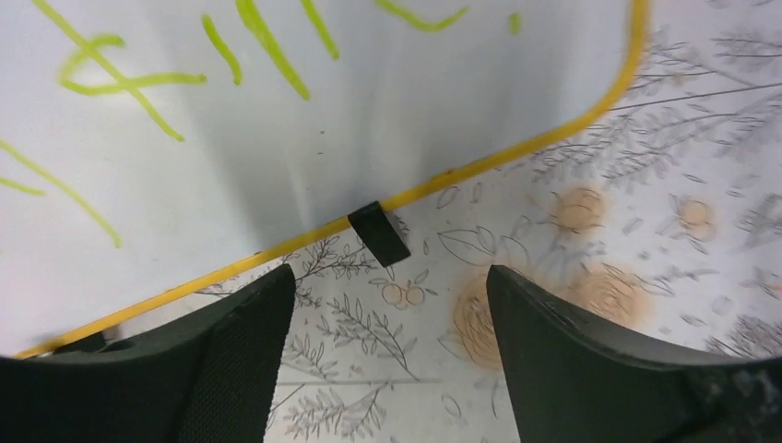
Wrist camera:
How big is the sideways gap from the hand to the whiteboard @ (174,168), and which way? A rough figure will do.

7 cm left

